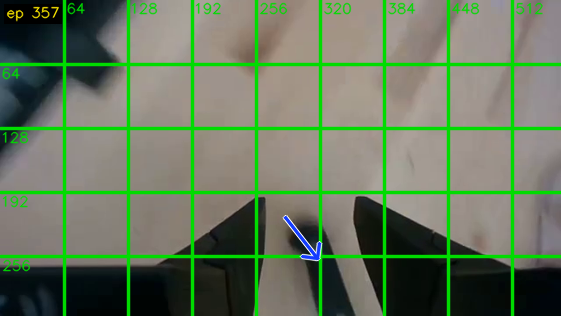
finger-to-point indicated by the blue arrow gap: 5.5 cm.
